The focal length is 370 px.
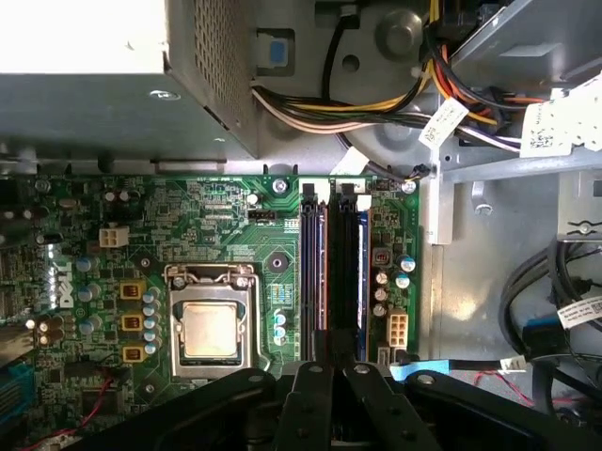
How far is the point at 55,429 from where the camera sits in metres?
0.218

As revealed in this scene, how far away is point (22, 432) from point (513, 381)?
29.7 cm

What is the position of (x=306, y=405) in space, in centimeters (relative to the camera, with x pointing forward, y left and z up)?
(9.0, -0.1, -4.3)

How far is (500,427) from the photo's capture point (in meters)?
0.085

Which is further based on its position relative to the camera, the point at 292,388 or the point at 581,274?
the point at 581,274

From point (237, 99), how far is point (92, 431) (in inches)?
8.32

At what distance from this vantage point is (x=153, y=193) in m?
0.207

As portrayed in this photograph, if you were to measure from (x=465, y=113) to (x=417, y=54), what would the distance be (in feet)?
0.192

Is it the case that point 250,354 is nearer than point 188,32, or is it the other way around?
point 188,32

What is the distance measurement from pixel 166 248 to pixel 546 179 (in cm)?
23.2

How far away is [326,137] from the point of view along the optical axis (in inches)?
8.39

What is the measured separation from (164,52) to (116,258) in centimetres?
17.3

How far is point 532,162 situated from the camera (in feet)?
0.415

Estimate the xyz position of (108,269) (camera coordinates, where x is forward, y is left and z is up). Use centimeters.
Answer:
(21.0, 11.0, -2.3)

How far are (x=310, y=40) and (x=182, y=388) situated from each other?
21.4 centimetres

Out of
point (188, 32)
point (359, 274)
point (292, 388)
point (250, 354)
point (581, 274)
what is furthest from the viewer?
point (581, 274)

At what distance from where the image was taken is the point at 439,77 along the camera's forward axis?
17.0 centimetres

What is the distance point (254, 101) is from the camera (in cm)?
19.7

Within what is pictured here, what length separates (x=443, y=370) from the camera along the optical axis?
20.5cm

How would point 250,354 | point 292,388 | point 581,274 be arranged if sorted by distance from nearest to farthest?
point 292,388 < point 250,354 < point 581,274

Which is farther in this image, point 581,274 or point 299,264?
point 581,274

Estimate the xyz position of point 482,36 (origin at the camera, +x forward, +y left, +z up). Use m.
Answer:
(0.141, -0.069, 0.074)

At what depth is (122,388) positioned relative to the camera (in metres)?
0.216
